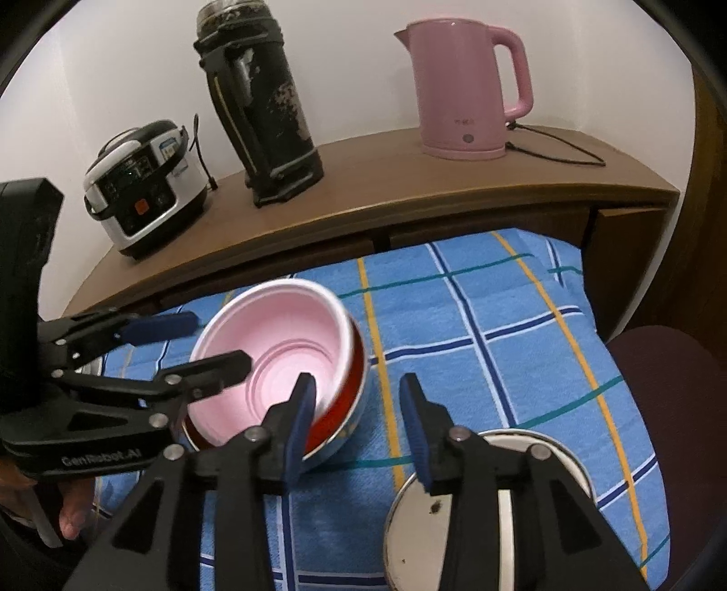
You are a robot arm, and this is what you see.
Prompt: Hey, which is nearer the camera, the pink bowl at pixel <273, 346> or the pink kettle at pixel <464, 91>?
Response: the pink bowl

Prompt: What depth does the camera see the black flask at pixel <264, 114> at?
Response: 27.2 cm

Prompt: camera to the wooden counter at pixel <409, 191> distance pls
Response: 29.4 cm

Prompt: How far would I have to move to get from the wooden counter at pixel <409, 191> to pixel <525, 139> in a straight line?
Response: 36.6 cm

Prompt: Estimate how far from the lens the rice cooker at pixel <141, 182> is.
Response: 29.2 cm

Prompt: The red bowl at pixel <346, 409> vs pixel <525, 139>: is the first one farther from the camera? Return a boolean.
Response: false

